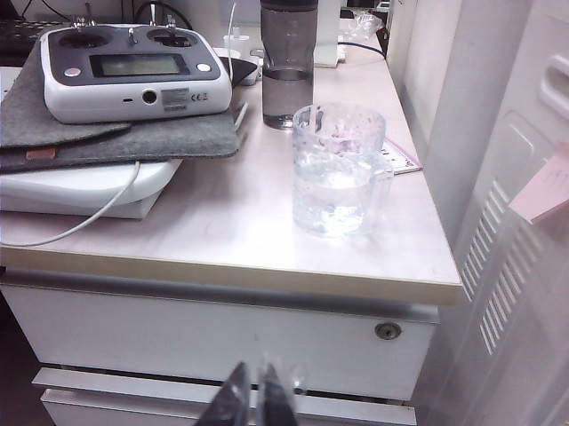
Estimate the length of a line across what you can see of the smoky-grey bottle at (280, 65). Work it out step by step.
Real size ≈ 6.6 cm
Opposite edges: (263, 65), (313, 65)
Size in the image = 313 - 263 = 50 px
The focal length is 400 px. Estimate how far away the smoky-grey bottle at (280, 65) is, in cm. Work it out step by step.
Depth = focal length · real size / size in the image = 400 · 6.6 / 50 = 52.8 cm
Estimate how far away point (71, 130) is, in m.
0.356
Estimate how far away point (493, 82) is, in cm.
51.5
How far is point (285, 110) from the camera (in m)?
0.549
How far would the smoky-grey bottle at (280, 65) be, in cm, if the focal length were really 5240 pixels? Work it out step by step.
Depth = focal length · real size / size in the image = 5240 · 6.6 / 50 = 691.7 cm
